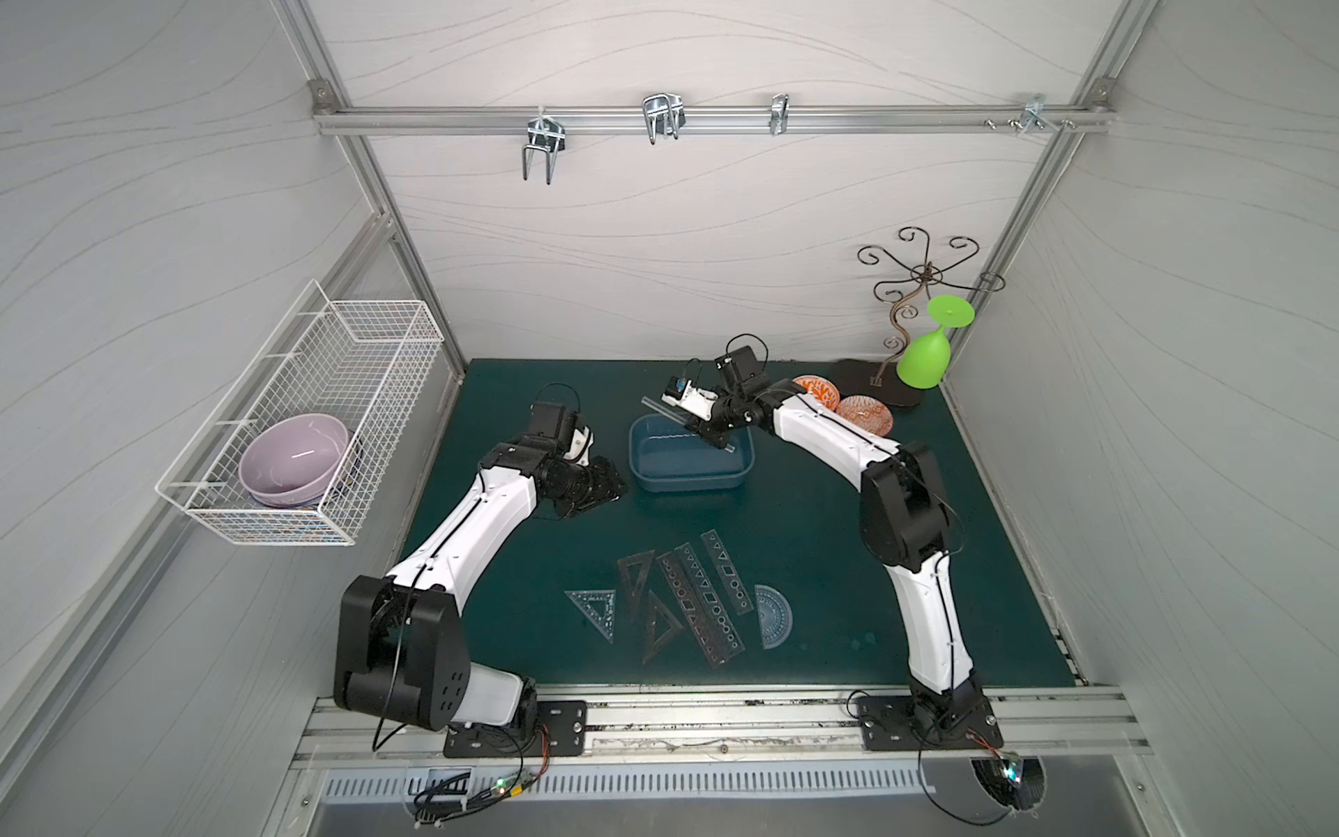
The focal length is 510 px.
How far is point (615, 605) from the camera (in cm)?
87.0
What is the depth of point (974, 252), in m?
0.946
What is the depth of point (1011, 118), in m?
0.802
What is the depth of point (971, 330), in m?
1.164
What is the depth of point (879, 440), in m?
0.620
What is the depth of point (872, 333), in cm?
122.0
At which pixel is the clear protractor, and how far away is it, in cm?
(775, 619), 85.9 cm
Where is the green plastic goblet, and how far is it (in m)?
(923, 363), 0.919 m
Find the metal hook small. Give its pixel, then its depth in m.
(778, 125), 0.792 m
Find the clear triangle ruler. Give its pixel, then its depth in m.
(599, 604), 0.872 m
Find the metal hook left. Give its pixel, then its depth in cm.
(547, 135), 79.4 cm
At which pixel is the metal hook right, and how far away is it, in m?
(1033, 113), 0.775 m
